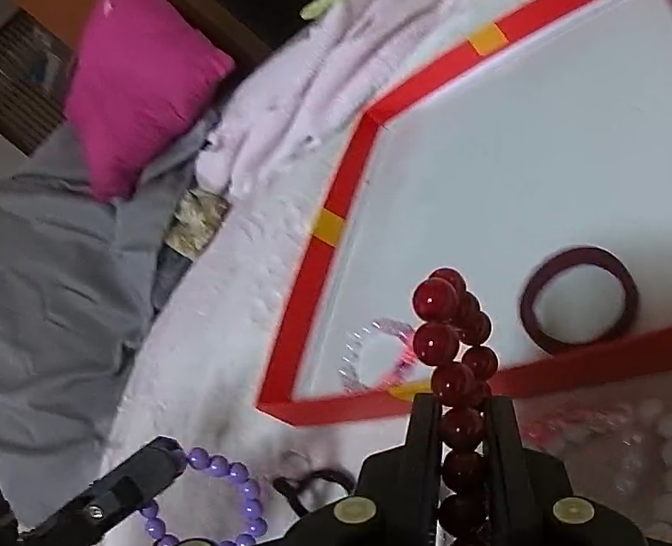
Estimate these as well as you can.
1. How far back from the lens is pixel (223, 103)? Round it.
Approx. 90 cm
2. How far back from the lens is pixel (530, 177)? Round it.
Approx. 25 cm
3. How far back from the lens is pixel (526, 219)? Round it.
Approx. 24 cm
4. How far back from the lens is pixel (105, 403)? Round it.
Approx. 78 cm
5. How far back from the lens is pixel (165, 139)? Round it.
Approx. 93 cm
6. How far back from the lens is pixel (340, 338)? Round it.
Approx. 31 cm
